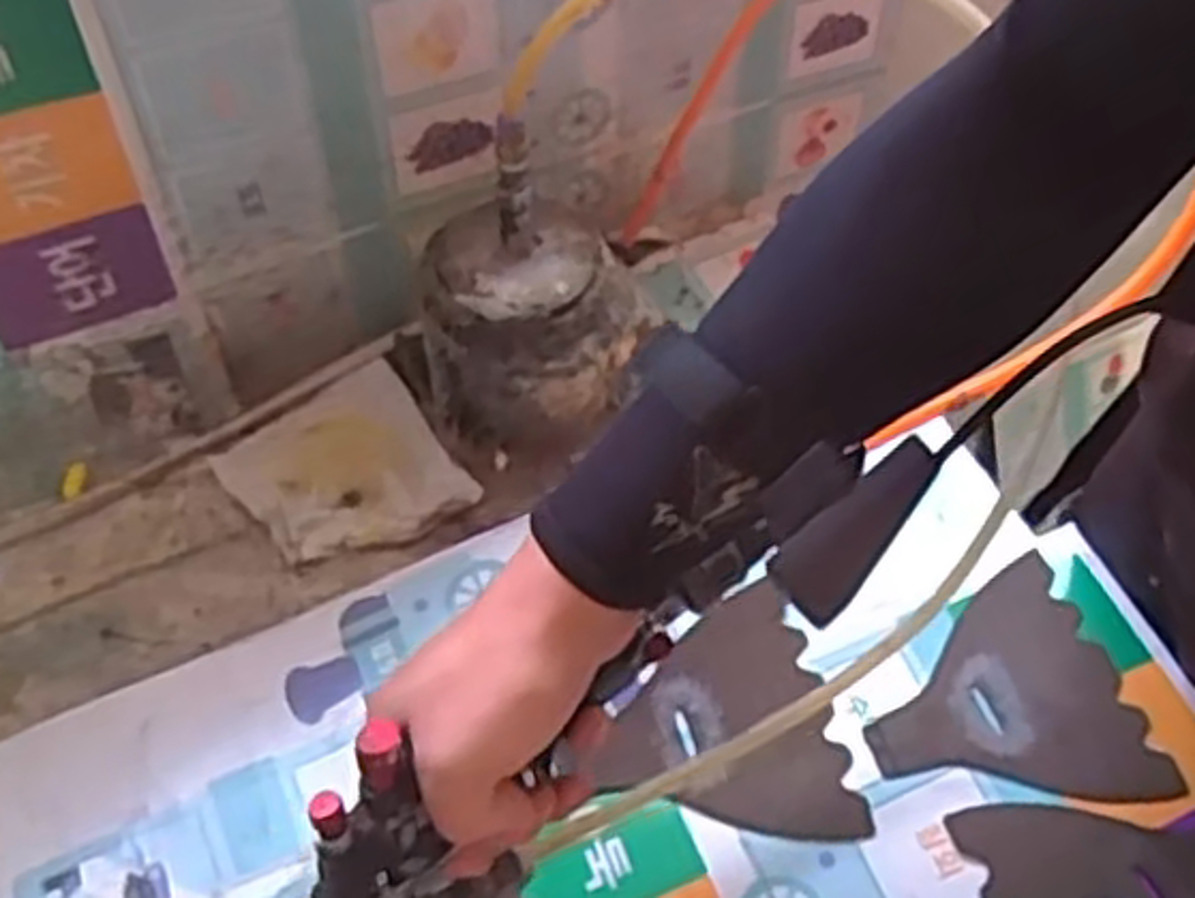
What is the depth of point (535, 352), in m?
0.63
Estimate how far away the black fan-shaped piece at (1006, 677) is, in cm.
63.1
